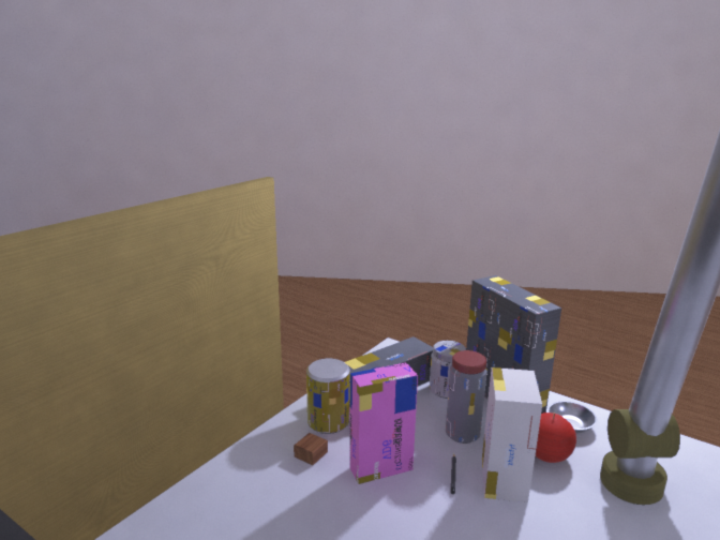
The can @ x=328, y=395 appears at a camera distance of 96.2 centimeters.
In this photo, of pixel x=211, y=318 and the bowl @ x=574, y=415, the one closer to the camera is the bowl @ x=574, y=415.
The distance from the camera to the box @ x=513, y=330 comes out to 99.4 centimeters.
Pixel x=104, y=312 lies at roughly 111.6 centimeters from the camera.
A string stretched from the bowl @ x=574, y=415 to pixel x=104, y=312 would measure 90.0 centimeters.
The z-distance from the camera to the jar @ x=466, y=396 is 93.1 centimeters.
The distance from the camera to pixel x=96, y=479 is 118.5 centimeters.
